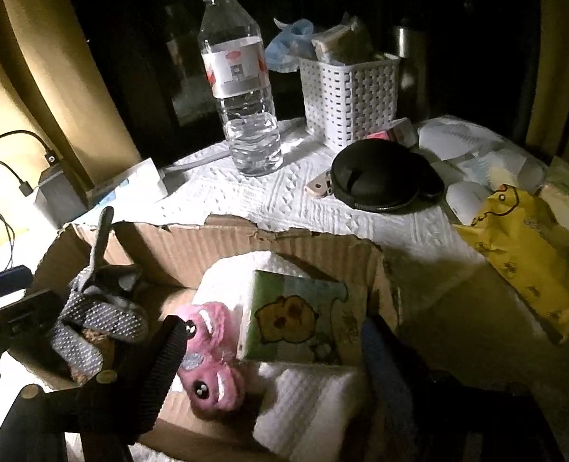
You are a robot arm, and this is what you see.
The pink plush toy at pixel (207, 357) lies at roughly 14.8 cm from the camera.
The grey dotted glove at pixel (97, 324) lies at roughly 17.7 cm from the camera.
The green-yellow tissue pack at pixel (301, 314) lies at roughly 14.2 cm from the camera.
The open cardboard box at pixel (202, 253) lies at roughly 19.6 cm from the camera.
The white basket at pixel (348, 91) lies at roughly 28.7 cm from the camera.
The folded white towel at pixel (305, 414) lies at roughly 13.1 cm from the camera.
